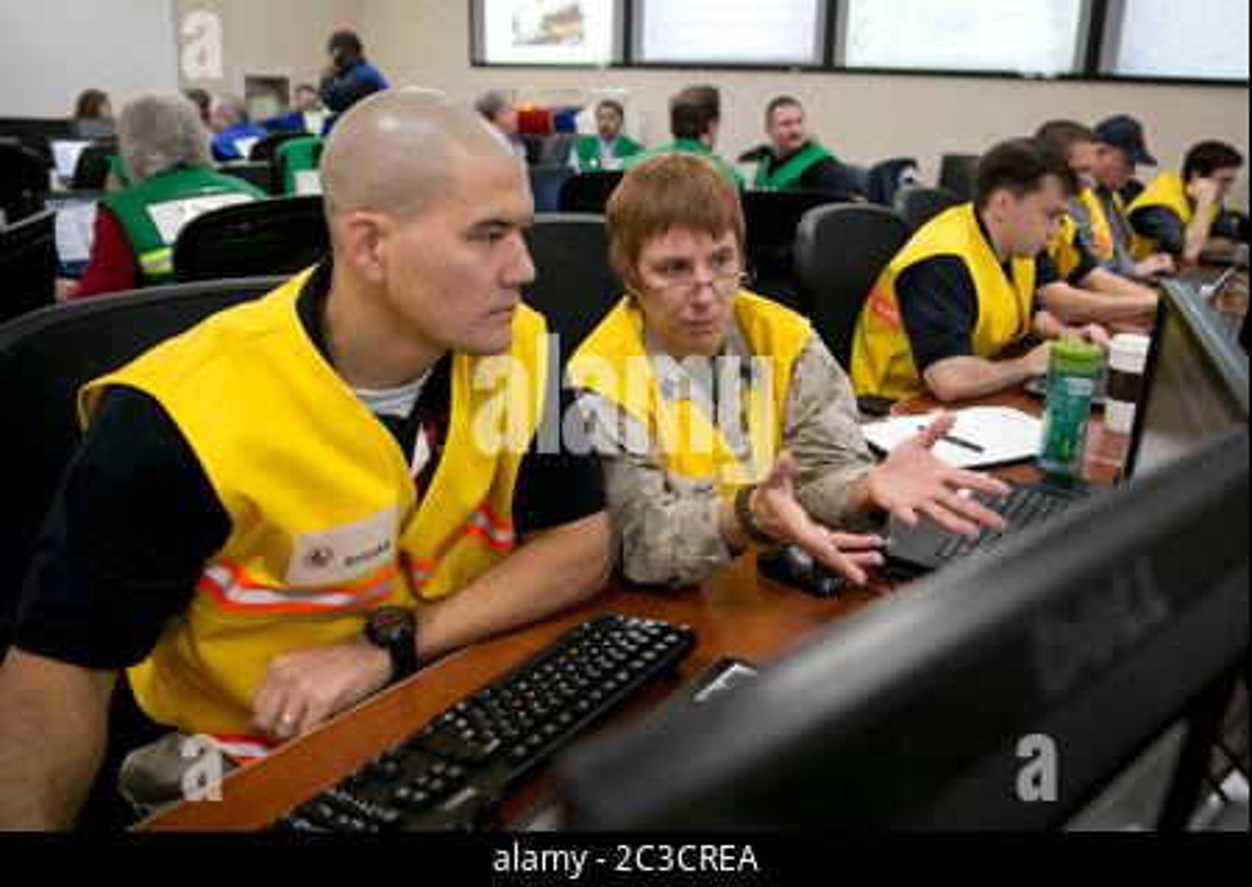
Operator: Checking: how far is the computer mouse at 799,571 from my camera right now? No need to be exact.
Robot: 166 centimetres
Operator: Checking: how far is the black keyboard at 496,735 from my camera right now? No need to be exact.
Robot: 138 centimetres
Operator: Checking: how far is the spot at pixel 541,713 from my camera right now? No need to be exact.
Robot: 141 centimetres
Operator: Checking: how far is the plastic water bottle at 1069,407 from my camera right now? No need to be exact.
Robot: 192 centimetres
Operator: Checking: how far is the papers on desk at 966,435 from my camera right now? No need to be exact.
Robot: 212 centimetres
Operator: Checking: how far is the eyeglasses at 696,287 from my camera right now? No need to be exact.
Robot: 187 centimetres
